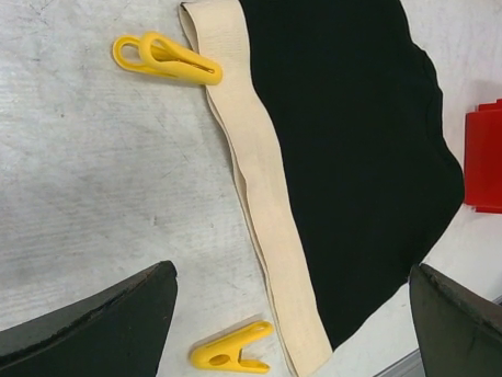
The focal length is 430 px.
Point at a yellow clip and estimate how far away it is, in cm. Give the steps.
Location: (166, 58)
Edges: (113, 46), (219, 65)
Apparent size = √((219 − 113)² + (65 − 46)²) = 108 px
Real size ≈ 5.6 cm
Depth = focal length × real size / apparent size = 430 × 5.6 / 108 = 22.3 cm
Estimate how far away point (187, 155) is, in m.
0.255
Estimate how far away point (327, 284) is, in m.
0.337
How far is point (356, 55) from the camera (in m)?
0.326
